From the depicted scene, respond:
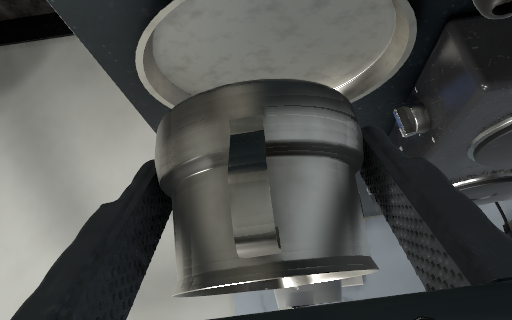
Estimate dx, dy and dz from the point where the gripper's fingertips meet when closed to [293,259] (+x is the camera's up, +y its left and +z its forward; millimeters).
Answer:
(-30, -9, -69)

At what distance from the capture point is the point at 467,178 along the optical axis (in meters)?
0.56

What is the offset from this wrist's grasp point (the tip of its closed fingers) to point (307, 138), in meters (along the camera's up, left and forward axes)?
(0.011, -0.015, -0.058)

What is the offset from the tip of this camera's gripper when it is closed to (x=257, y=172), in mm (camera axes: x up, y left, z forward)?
(-1, 3, -84)

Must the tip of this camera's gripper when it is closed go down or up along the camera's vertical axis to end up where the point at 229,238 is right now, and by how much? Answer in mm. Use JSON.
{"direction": "down", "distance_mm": 24}

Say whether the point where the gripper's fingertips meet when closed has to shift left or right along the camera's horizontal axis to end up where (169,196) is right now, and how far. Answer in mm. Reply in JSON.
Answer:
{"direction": "left", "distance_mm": 42}

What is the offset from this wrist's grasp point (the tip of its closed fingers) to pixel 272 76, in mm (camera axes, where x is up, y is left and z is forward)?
(84, -13, 203)

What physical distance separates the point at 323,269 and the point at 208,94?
7.4 centimetres

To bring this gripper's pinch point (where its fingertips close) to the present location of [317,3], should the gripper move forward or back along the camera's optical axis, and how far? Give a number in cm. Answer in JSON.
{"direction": "forward", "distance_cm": 11.1}

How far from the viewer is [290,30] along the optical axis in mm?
347

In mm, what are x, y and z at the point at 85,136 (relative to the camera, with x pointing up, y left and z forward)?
(72, 520, 1299)

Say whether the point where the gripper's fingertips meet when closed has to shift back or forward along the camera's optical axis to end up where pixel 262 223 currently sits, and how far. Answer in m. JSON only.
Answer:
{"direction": "back", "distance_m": 0.090}

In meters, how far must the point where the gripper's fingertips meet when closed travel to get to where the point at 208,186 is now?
0.06

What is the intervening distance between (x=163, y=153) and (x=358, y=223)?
79mm

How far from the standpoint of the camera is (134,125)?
129.5 cm

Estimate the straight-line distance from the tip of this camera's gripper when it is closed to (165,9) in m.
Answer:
0.14

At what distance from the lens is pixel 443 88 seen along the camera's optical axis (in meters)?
0.38

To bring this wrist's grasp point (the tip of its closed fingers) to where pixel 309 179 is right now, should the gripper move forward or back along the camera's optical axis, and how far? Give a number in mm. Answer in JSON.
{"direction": "back", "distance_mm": 58}

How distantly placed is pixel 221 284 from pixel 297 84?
0.08 m

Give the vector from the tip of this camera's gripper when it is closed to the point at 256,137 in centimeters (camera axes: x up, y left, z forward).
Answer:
(1.0, 0.3, -6.7)
